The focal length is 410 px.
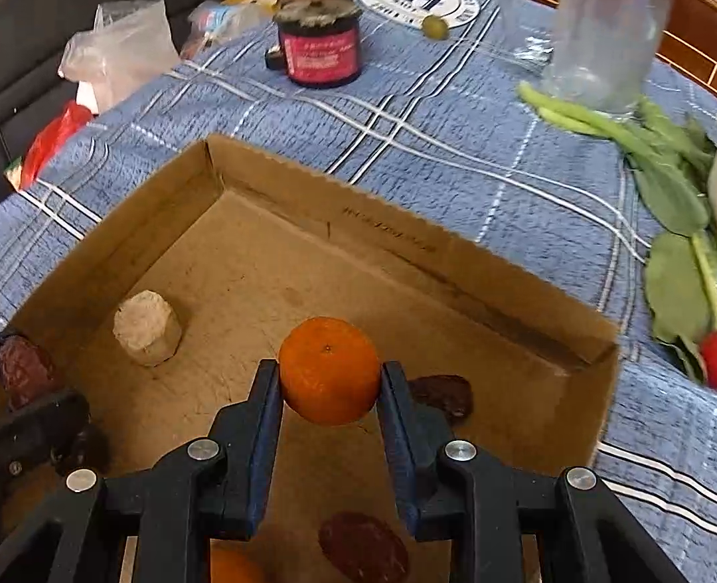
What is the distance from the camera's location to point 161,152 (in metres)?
0.219

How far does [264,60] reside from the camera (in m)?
0.270

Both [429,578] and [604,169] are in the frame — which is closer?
[429,578]

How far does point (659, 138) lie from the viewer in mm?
214

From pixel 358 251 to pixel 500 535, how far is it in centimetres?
13.7

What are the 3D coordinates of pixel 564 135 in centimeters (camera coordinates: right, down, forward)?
(13.9, -10.0, 23.1)

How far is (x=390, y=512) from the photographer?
13.0cm

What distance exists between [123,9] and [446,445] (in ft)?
2.737

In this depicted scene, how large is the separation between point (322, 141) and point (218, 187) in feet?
0.220

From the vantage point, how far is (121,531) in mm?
61

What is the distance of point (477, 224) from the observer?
19.3 cm

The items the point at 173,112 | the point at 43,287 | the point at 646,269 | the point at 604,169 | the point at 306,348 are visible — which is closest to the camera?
the point at 306,348

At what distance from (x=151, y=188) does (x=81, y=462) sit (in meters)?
0.124

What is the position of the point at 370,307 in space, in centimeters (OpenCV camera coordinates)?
(0.5, 0.7, 17.1)

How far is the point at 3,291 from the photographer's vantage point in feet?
0.570

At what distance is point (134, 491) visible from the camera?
66mm

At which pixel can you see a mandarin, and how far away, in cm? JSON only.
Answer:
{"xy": [329, 369], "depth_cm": 10.8}

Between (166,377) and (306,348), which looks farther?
(166,377)
